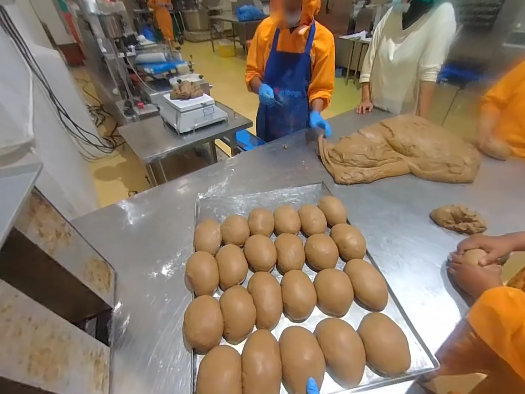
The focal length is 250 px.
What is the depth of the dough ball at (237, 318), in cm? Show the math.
Edges: (235, 285), (241, 341)
True size ≈ 14.4 cm
Size in the image = √((241 − 235)² + (341 − 285)²) = 56 px
Distance = focal length × true size ÷ size in the image = 250 × 14.4 ÷ 56 = 64.3 cm
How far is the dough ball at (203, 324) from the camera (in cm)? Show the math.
Edges: (203, 295), (203, 354)
True size ≈ 14.8 cm
Size in the image = 354 − 295 = 59 px
Distance = focal length × true size ÷ size in the image = 250 × 14.8 ÷ 59 = 62.7 cm
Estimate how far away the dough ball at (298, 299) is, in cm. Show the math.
Edges: (295, 270), (301, 321)
True size ≈ 14.4 cm
Size in the image = √((301 − 295)² + (321 − 270)²) = 51 px
Distance = focal length × true size ÷ size in the image = 250 × 14.4 ÷ 51 = 70.6 cm
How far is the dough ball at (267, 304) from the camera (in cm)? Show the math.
Edges: (258, 271), (272, 329)
True size ≈ 16.1 cm
Size in the image = √((272 − 258)² + (329 − 271)²) = 60 px
Distance = focal length × true size ÷ size in the image = 250 × 16.1 ÷ 60 = 67.1 cm
